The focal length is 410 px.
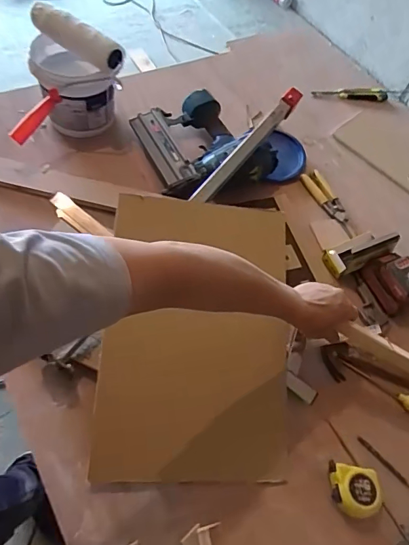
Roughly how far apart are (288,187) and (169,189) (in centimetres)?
28.0

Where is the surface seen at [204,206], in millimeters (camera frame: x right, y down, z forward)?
(0, -117, 731)

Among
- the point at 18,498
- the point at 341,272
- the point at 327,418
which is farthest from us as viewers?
the point at 18,498

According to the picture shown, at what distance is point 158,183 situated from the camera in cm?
86.4

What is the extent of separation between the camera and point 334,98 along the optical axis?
1.108m

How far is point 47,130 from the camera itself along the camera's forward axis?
35.32 inches

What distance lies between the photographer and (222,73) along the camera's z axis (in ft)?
3.356

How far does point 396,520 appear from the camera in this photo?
2.088 ft

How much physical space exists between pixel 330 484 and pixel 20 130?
2.619ft

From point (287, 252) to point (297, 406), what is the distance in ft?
0.966

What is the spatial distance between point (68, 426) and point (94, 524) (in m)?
0.139

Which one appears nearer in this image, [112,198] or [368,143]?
[112,198]

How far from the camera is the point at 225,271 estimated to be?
17.21 inches

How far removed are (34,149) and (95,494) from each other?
666 millimetres

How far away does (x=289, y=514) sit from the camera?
62.5 cm

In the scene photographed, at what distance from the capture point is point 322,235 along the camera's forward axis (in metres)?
0.887

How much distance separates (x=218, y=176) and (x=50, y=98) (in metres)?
0.362

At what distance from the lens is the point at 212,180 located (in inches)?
30.01

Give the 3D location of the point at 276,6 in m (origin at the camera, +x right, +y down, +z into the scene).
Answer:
(0.419, -1.535, 2.335)

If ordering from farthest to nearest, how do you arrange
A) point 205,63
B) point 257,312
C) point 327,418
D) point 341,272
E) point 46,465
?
1. point 205,63
2. point 341,272
3. point 327,418
4. point 46,465
5. point 257,312

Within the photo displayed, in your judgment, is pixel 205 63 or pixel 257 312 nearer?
pixel 257 312

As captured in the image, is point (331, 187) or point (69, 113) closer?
point (69, 113)

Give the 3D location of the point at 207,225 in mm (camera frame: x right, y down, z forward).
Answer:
(6, -88, 761)
